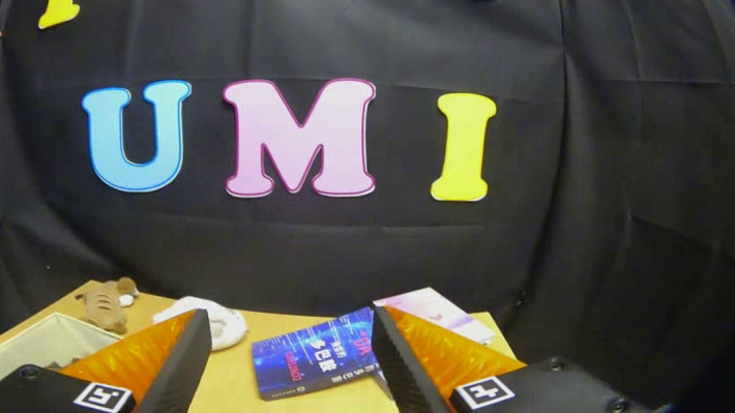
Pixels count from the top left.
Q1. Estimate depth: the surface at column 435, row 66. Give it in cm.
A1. 79.7 cm or so.

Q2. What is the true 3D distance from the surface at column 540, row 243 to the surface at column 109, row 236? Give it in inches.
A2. Around 52.7 in.

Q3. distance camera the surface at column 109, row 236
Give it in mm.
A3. That's 785 mm.

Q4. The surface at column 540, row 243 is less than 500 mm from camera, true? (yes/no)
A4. no

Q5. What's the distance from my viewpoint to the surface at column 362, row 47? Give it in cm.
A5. Close to 75.3 cm.

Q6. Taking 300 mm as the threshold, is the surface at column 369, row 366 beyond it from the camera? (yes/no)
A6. yes

